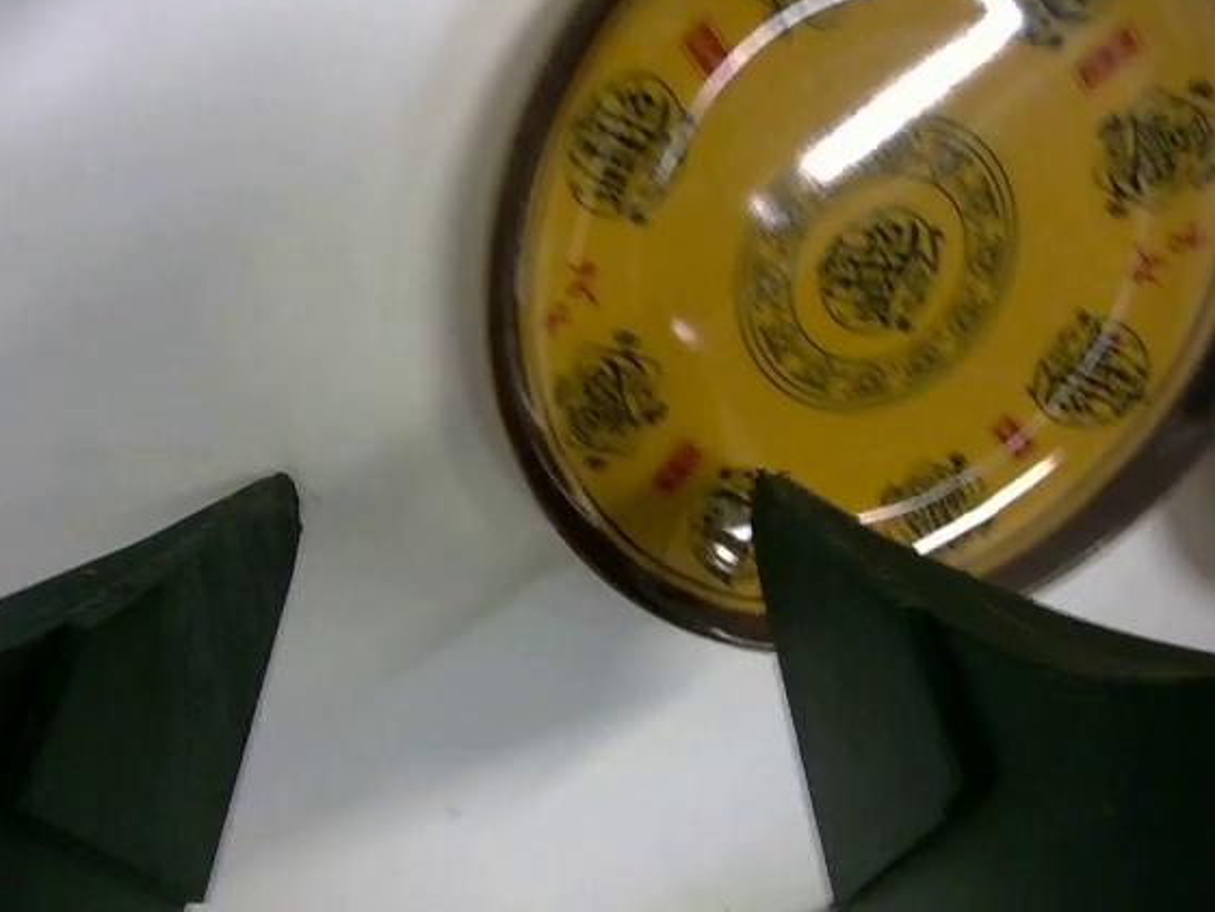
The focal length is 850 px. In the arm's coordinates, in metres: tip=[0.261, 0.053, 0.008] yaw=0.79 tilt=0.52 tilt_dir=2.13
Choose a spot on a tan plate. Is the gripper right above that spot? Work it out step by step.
Tan plate: pixel (867, 206)
Spot straight below the gripper: (512, 474)
Offset right in the picture ≈ 0.063 m
Offset up in the picture ≈ 0.049 m
Picture right, in the arm's axes = (cos(yaw), sin(yaw)) = (cos(0.79), sin(0.79)) = (0.704, 0.710)
Picture up, in the arm's axes = (-sin(yaw), cos(yaw)) = (-0.710, 0.704)
Move = offset right × picture right + offset up × picture up = 0.063 × (0.704, 0.710) + 0.049 × (-0.710, 0.704) = (0.010, 0.079) m
Target = tip + move = (0.261, 0.053) + (0.010, 0.079) = (0.271, 0.132) m
Length of the move = √(0.010² + 0.079²) = 0.080 m
Lined up (within 0.02 m)? 0.080 ≥ 0.02, so no
